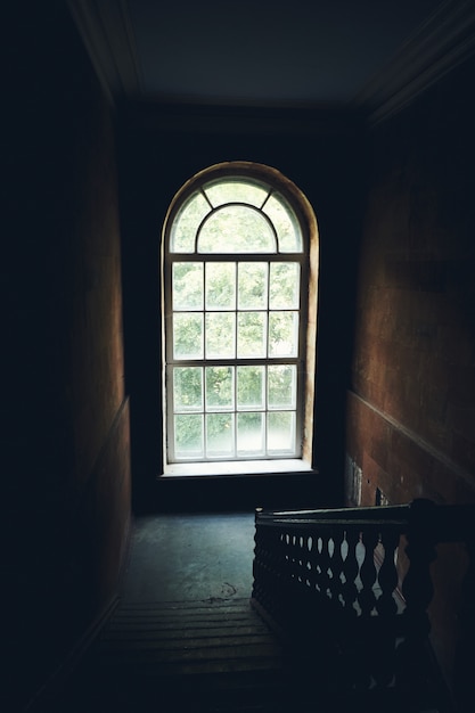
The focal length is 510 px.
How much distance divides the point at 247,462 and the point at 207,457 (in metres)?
0.42

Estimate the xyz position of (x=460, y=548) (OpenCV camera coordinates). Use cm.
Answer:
(123, 106, 282)

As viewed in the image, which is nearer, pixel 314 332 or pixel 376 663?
pixel 376 663

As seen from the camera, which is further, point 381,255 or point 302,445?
point 302,445

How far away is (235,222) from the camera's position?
505 centimetres

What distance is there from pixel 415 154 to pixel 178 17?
1851 mm

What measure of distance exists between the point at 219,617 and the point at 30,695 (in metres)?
1.58

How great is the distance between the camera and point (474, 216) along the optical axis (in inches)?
114

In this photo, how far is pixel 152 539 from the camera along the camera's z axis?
4730 mm

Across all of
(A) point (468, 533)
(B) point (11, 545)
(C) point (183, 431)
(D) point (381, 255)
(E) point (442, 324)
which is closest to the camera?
(A) point (468, 533)

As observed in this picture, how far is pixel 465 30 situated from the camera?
289 centimetres

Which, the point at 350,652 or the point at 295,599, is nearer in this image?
the point at 350,652

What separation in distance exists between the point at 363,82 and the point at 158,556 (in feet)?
13.9

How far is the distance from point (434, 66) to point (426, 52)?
98 mm

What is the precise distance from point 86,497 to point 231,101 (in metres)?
3.48

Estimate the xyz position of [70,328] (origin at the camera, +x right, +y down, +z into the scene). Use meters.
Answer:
(-0.81, -0.13, 2.46)

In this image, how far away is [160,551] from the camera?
454 cm

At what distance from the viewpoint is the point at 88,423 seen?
286cm

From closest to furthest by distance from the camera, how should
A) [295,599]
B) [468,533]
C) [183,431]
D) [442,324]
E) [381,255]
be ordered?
[468,533] < [295,599] < [442,324] < [381,255] < [183,431]

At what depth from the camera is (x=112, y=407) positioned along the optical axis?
12.6 ft

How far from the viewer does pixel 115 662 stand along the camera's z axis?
92.5 inches

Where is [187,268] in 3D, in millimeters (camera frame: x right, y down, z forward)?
(-496, -874, 5051)

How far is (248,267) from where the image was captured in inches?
201
